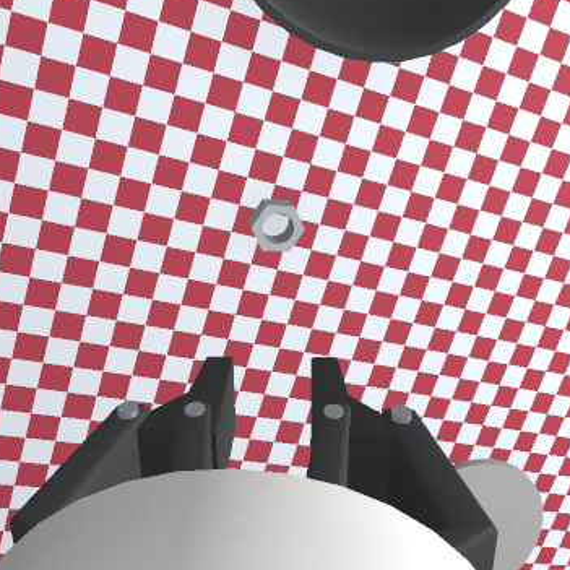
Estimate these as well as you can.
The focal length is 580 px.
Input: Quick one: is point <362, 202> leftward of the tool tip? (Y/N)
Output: N
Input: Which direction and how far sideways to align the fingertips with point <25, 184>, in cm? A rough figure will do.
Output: 10 cm to the left
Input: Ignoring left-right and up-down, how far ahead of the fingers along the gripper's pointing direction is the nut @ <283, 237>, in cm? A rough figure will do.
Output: 9 cm
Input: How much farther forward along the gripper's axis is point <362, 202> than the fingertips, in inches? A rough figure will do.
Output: 4 in
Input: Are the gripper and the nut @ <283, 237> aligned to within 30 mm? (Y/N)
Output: Y
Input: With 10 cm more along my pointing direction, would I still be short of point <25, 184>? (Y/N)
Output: N
